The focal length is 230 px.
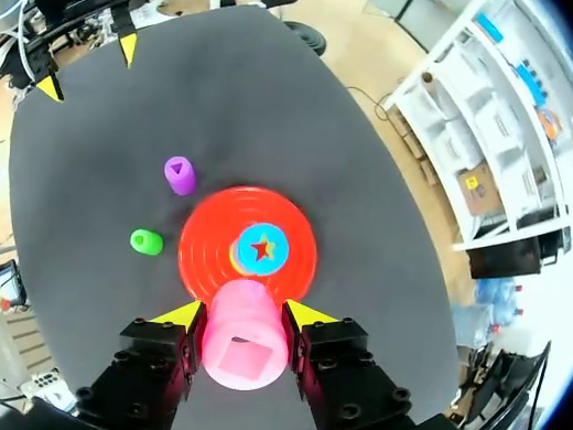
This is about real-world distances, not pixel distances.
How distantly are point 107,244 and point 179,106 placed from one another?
0.231 metres

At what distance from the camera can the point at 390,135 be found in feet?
4.478

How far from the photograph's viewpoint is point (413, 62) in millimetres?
1746

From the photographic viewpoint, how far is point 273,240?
0.645 ft

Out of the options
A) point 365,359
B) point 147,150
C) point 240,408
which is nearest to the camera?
point 365,359

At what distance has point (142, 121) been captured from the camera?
0.286 metres

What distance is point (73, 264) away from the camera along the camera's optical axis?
218mm

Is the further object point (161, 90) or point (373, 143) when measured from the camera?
point (373, 143)

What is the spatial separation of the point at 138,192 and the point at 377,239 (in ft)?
1.142

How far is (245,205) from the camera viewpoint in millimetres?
274

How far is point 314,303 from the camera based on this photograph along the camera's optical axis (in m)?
0.291

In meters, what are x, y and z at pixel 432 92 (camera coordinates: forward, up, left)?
(1.047, 0.721, -0.901)

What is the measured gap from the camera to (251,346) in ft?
0.228

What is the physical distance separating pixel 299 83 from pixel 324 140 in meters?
0.122

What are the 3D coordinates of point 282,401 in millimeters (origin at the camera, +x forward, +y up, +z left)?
(246, -257, -6)

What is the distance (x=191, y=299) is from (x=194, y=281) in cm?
3.4

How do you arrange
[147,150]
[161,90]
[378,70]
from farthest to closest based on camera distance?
[378,70], [161,90], [147,150]

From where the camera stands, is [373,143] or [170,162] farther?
[373,143]

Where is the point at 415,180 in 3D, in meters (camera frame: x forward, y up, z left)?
(1.339, 0.224, -0.849)

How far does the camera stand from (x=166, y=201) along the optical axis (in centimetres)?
27.3

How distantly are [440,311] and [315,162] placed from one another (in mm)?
353

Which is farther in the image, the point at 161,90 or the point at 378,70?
the point at 378,70

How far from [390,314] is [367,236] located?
130 millimetres
